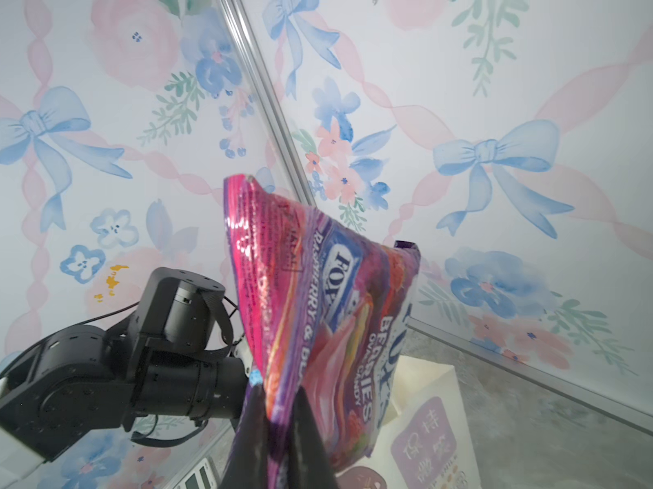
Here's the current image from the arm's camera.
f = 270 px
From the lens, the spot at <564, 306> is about 46.8 cm away.
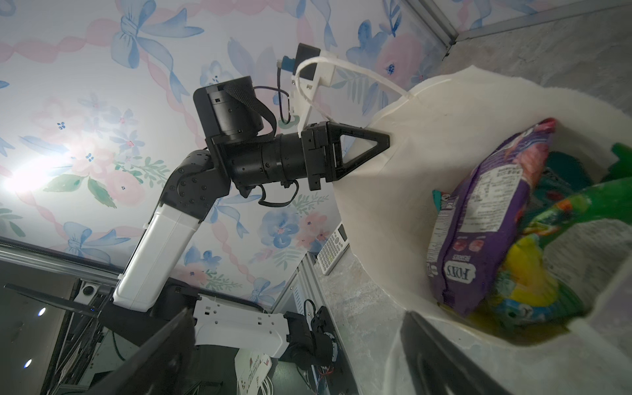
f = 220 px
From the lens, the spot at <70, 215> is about 56.1 cm away.
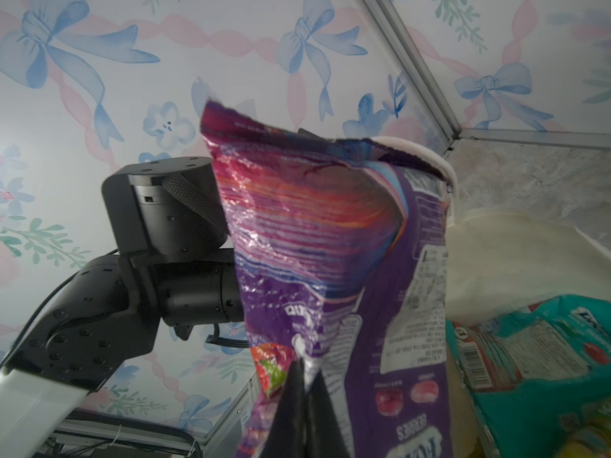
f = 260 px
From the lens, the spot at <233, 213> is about 8.2 cm away.
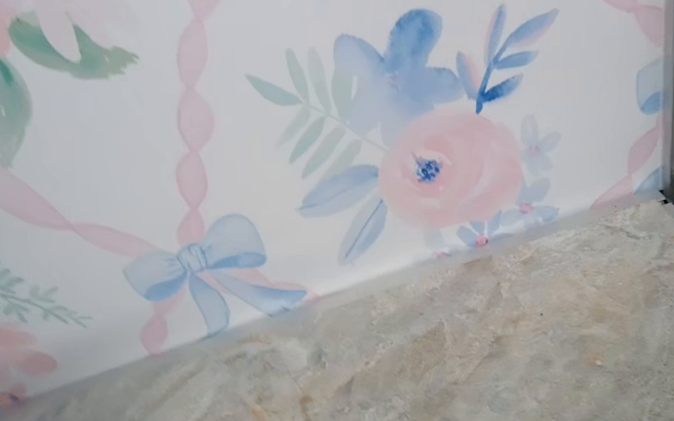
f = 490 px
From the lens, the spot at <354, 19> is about 43.4 cm away.
